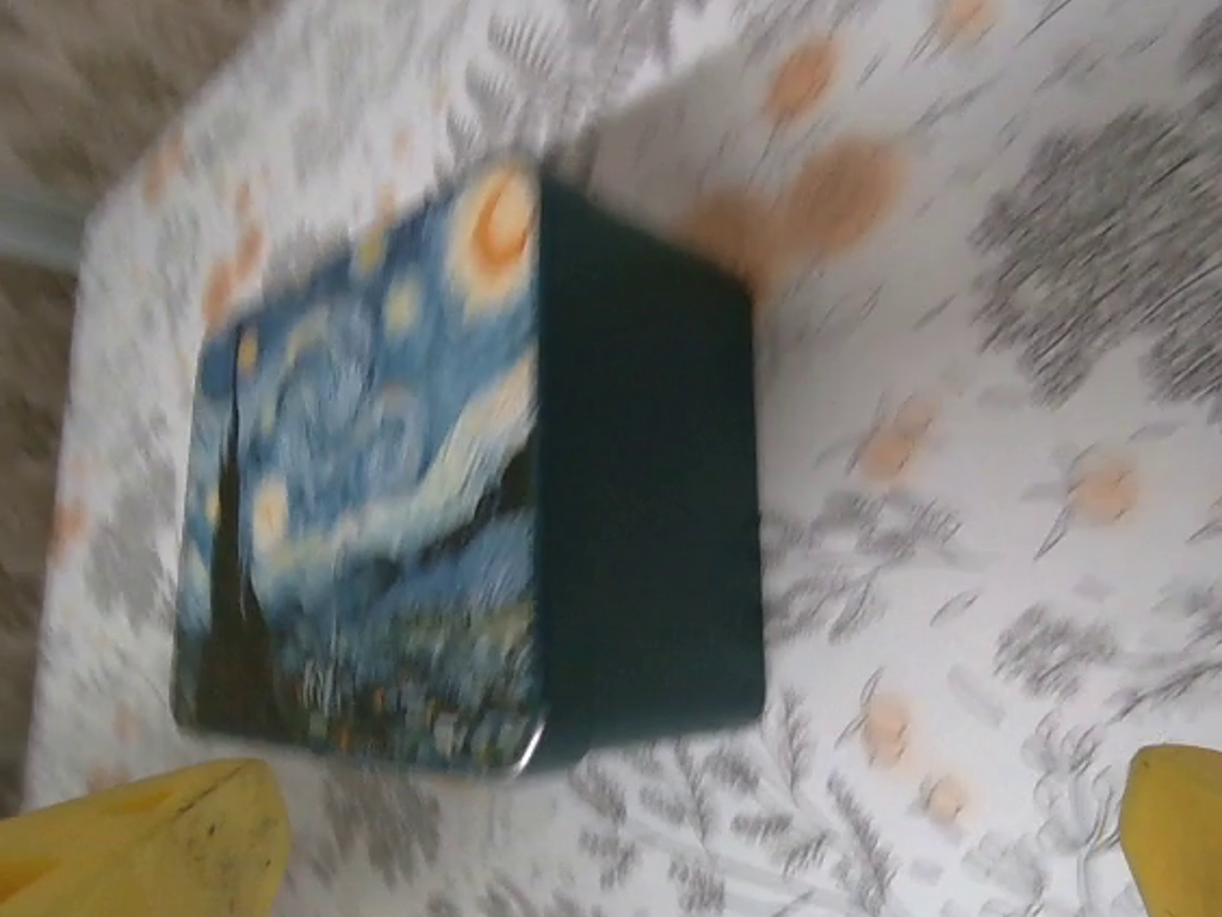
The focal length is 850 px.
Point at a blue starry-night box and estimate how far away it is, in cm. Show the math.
Position in the image: (473, 534)
Edge pixels: (452, 189), (471, 769)
Size in the image = √((471 - 452)² + (769 - 189)²) = 580 px
True size ≈ 12.4 cm
Depth = focal length · true size / size in the image = 850 · 12.4 / 580 = 18.2 cm
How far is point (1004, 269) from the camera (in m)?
0.184
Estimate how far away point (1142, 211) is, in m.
0.167
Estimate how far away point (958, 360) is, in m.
0.187
